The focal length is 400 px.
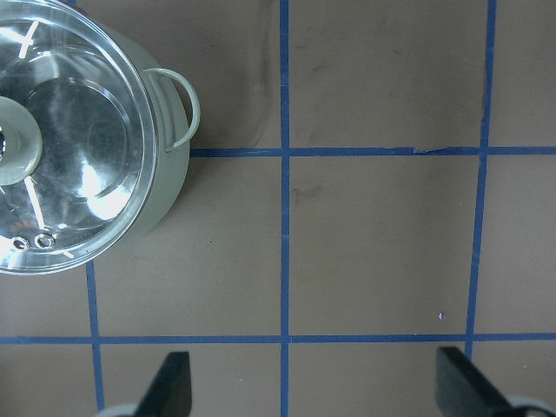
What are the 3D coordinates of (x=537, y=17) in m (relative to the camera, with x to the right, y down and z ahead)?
(0.291, -0.215, 0.455)

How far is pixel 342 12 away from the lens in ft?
1.493

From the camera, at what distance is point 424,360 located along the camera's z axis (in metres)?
0.522

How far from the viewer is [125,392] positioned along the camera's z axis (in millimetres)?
529

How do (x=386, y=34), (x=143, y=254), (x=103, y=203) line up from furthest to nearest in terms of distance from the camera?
(x=143, y=254), (x=386, y=34), (x=103, y=203)

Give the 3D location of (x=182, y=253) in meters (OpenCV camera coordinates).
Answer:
(-0.126, 0.059, 0.499)

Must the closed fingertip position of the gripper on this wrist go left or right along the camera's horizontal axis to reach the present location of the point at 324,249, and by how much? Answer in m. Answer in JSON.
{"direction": "right", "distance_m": 0.040}

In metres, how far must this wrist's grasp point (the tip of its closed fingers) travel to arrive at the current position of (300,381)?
0.406

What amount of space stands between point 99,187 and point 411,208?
1.162 ft

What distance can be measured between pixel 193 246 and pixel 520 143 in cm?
41.5

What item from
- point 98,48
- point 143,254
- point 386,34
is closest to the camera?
point 98,48

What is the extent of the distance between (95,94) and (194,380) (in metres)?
0.370

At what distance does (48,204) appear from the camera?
395 mm

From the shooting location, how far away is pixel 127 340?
518 mm

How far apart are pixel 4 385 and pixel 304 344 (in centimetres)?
40.2

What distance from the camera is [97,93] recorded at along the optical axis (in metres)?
0.405

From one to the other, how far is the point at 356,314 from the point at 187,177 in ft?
0.894

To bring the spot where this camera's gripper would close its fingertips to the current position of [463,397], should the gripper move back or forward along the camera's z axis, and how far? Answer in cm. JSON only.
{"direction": "back", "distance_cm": 3.8}

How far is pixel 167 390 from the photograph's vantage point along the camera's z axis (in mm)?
116

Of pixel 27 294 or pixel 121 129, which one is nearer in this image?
pixel 121 129

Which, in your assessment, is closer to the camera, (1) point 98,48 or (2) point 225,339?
(1) point 98,48

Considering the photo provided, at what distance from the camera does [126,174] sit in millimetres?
417

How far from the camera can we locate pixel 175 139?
14.63 inches

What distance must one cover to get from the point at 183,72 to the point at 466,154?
13.71 inches

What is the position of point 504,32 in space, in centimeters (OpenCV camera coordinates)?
(25.3, -19.9, 45.8)

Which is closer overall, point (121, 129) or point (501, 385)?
point (121, 129)

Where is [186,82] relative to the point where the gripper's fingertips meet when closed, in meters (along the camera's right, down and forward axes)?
(-0.095, -0.168, 0.189)
